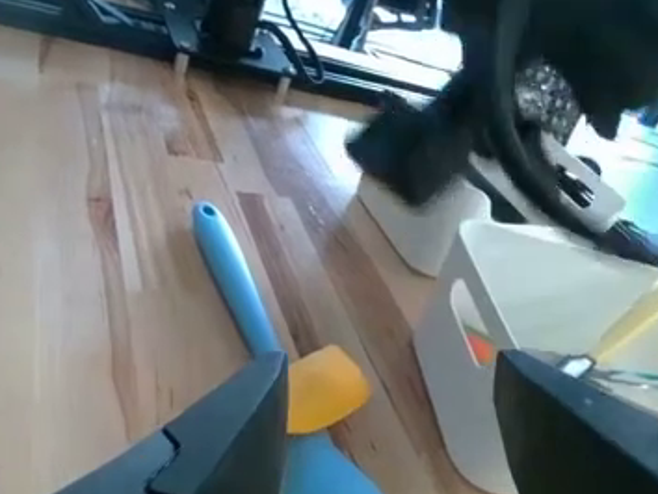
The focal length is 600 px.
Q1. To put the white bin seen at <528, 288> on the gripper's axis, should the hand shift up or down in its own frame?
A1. down

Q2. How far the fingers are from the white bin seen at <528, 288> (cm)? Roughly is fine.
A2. 30 centimetres

